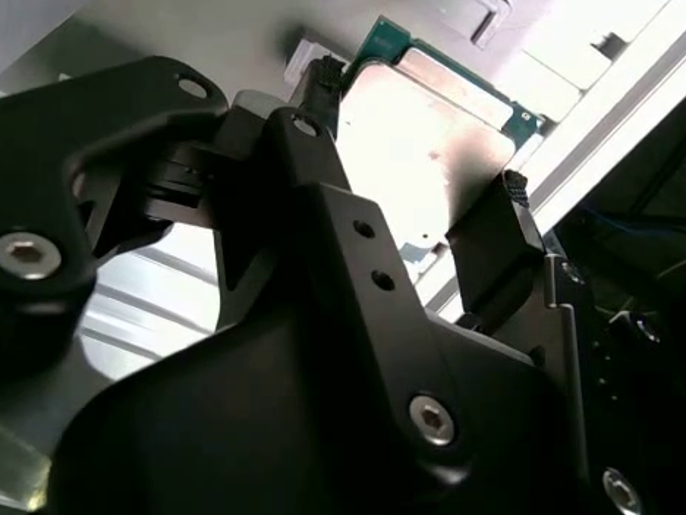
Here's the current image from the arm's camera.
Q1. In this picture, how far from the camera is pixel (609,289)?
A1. About 139.9 cm.

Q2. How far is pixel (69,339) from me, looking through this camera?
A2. About 6.8 cm.

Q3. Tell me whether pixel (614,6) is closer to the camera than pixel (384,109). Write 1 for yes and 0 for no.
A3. 0

